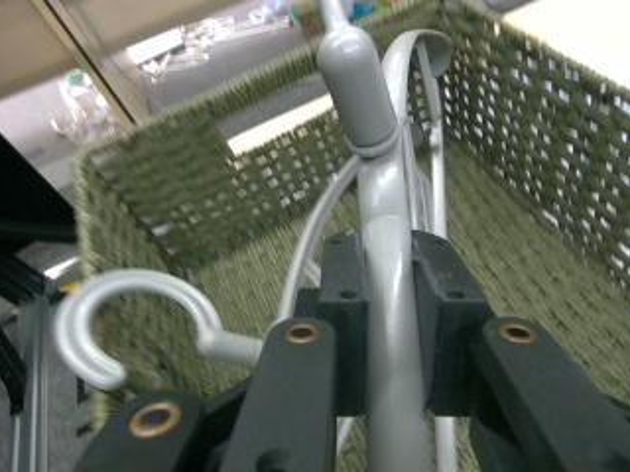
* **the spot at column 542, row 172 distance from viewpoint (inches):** 10.0
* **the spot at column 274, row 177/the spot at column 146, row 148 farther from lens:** spot at column 274, row 177
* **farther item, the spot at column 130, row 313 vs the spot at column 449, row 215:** spot at column 449, row 215
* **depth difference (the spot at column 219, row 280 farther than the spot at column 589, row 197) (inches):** 3.5
